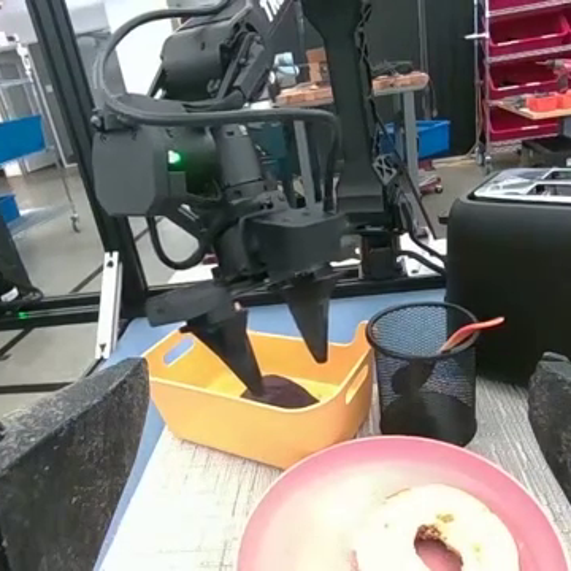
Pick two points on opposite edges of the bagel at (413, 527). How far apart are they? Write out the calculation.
True span: about 8.7 cm
Endpoints: (364, 527), (506, 527)
Span in the image = 506 - 364 = 142 px
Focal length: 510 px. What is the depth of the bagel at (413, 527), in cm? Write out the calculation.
Distance from the camera = focal length * true span / span in the image = 510 * 8.7 / 142 = 31.2 cm
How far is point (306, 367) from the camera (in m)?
0.52
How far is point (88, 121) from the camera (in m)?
0.65
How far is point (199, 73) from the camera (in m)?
0.37
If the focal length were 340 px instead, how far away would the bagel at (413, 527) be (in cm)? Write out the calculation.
Distance from the camera = focal length * true span / span in the image = 340 * 8.7 / 142 = 20.8 cm
